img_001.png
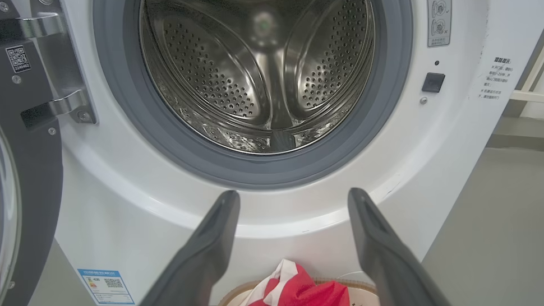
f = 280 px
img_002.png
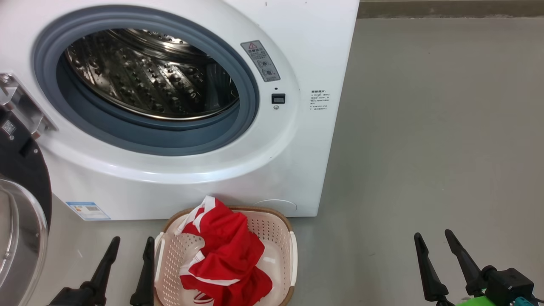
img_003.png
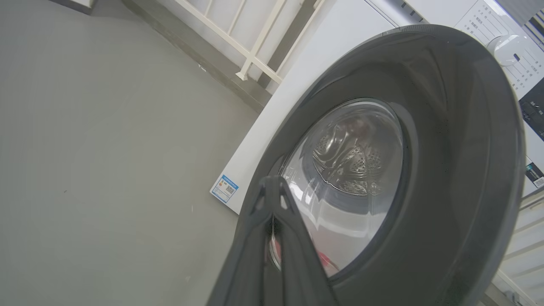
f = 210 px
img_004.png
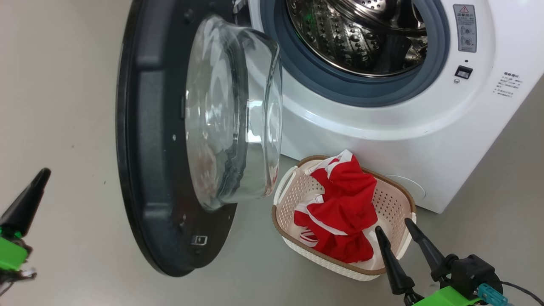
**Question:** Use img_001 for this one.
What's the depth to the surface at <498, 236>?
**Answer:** About 72.0 centimetres.

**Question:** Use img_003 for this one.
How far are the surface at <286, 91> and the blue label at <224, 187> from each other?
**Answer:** About 40.6 centimetres.

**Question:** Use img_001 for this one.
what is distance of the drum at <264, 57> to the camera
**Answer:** About 65.6 centimetres.

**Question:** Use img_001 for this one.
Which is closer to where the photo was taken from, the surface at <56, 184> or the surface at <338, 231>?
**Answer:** The surface at <56, 184>.

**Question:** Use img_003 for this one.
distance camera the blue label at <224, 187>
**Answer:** About 73.2 centimetres.

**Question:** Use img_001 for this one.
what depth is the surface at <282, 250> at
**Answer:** About 43.8 centimetres.

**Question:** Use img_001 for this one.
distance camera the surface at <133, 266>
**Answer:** About 46.0 centimetres.

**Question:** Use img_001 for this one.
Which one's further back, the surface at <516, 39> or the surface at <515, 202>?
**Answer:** The surface at <515, 202>.

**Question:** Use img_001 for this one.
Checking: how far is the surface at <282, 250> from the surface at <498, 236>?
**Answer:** About 69.4 centimetres.

